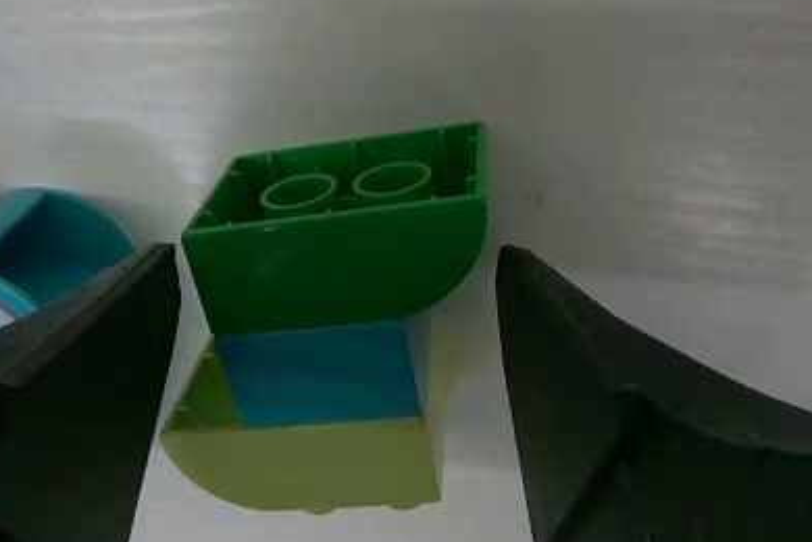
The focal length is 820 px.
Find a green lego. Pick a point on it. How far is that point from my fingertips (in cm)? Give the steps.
Where the fingertips would meet: pixel (333, 266), depth ≈ 14.9 cm
Green lego: pixel (359, 230), depth ≈ 11.9 cm
Forward = object depth − fingertip depth = 11.9 − 14.9 = -3.0 cm
Right of the fingertips ≈ 0.5 cm
Down from the fingertips ≈ -0.9 cm
Total distance = √(forward² + right² + down²) = √((-3.0)² + 0.5² + (-0.9)²) = 3.2 cm
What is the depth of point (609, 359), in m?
0.09
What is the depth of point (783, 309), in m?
0.15
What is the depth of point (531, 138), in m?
0.14
